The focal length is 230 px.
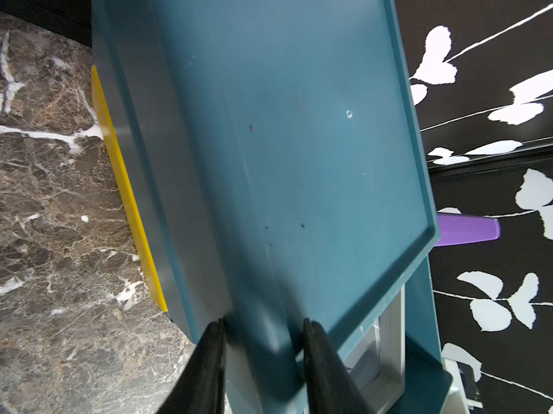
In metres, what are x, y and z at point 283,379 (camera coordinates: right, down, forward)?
(0.002, 0.056, 0.082)

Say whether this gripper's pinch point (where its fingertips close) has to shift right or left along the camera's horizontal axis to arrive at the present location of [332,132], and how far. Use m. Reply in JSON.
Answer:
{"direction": "right", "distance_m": 0.031}

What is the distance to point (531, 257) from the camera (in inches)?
22.40

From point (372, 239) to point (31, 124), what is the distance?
0.993 ft

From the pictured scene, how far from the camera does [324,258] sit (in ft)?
0.353

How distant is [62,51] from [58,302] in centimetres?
23.0

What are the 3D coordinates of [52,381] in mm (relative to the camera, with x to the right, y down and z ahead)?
(-199, 145, 204)

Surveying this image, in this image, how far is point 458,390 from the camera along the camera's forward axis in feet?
0.796

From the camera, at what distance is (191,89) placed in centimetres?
7.1

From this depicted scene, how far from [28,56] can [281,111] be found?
276mm

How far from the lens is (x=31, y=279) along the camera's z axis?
0.655 feet

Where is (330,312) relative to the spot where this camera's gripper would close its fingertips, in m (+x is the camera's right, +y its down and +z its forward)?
(0.027, -0.003, 0.011)

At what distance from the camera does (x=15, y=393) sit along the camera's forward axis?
0.622ft

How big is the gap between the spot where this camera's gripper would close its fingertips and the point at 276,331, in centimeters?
1.7

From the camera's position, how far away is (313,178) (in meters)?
0.107

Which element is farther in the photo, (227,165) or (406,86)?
(406,86)

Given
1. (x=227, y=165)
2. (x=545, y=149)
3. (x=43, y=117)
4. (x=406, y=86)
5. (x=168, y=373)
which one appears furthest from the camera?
(x=545, y=149)

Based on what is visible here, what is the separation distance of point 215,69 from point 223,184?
0.121 feet

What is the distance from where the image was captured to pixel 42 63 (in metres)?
0.213

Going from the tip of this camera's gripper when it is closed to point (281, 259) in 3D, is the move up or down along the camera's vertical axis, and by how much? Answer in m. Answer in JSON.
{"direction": "up", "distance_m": 0.029}

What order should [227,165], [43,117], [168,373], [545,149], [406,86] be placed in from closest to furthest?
[227,165]
[406,86]
[43,117]
[168,373]
[545,149]

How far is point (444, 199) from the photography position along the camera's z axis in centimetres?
70.9

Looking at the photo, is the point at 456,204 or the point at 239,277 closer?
the point at 239,277

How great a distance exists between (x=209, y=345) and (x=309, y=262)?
0.048 metres

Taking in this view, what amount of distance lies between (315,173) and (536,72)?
420mm

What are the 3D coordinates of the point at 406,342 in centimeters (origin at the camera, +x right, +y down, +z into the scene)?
(13.3, 12.9, 24.5)

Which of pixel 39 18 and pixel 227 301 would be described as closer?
pixel 227 301
